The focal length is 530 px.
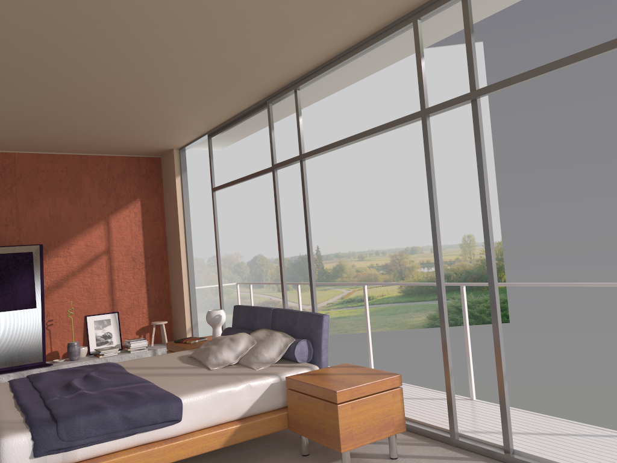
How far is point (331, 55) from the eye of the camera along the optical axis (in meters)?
4.69

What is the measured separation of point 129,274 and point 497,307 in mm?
5982

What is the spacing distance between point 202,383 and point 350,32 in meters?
2.92

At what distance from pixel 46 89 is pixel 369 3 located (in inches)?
123

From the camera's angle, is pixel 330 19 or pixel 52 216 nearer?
pixel 330 19

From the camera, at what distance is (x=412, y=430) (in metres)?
4.13

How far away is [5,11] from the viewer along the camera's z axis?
11.3ft

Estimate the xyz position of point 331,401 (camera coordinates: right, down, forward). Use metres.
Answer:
(0.15, 1.09, 3.42)

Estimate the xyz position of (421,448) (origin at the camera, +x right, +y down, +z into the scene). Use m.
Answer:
(0.80, 1.54, 3.80)

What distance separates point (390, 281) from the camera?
79.6ft

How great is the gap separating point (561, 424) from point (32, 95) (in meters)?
5.34

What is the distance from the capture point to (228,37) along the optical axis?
13.5ft

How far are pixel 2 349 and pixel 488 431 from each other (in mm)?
5801

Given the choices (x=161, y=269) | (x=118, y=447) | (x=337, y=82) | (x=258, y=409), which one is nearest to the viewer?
(x=118, y=447)

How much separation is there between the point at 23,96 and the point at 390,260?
20.4 metres

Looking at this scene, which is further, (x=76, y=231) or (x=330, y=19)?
(x=76, y=231)

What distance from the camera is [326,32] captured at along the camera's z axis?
13.7 ft

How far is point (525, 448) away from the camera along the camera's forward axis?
11.3ft

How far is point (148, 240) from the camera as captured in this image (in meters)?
8.20

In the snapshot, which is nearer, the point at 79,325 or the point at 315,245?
the point at 79,325

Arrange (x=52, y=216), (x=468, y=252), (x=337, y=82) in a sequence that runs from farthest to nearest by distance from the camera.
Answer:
1. (x=468, y=252)
2. (x=52, y=216)
3. (x=337, y=82)

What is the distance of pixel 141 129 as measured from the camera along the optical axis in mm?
6694

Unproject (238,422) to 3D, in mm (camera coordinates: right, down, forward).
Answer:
(-486, 1337, 3734)
